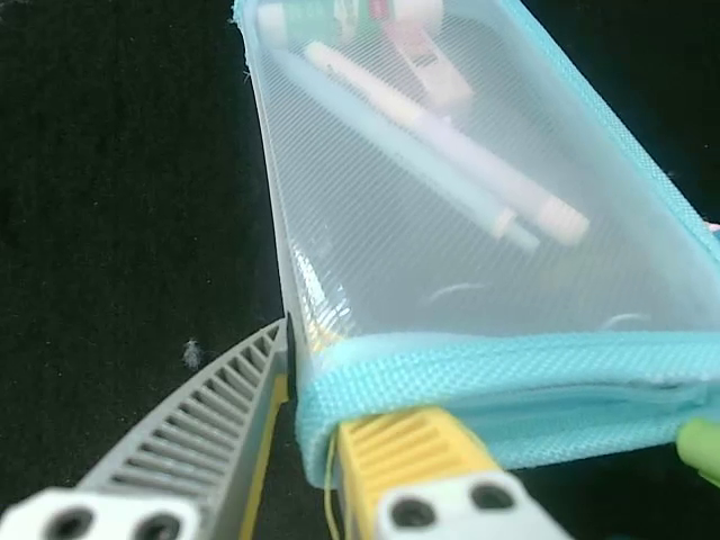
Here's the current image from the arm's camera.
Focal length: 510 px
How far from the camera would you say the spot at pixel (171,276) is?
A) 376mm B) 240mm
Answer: B
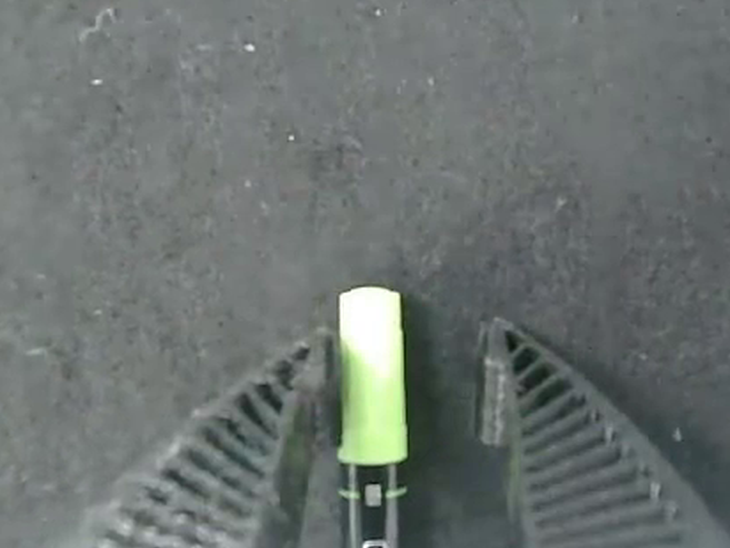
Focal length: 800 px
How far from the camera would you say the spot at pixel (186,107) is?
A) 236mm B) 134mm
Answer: B
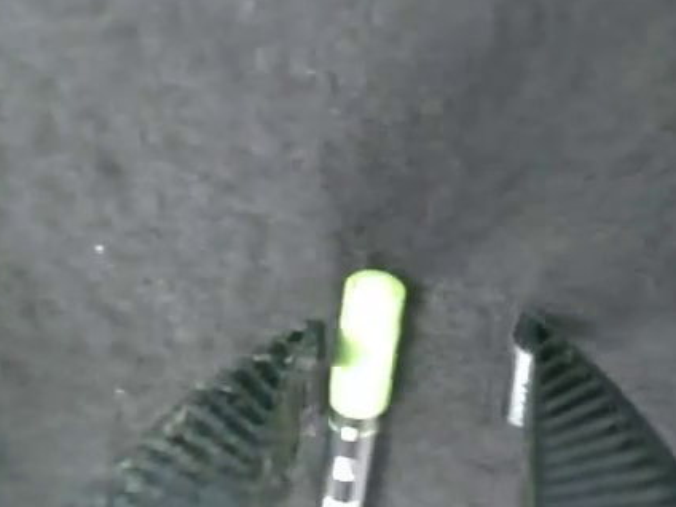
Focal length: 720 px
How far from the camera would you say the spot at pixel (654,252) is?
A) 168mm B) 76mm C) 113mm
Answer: C
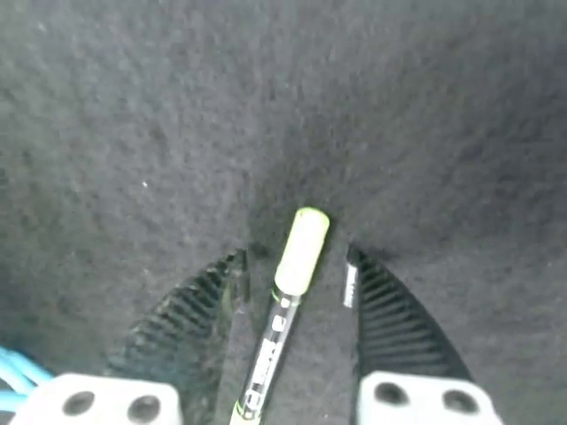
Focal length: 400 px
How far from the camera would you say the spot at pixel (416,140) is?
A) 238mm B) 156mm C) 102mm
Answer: C
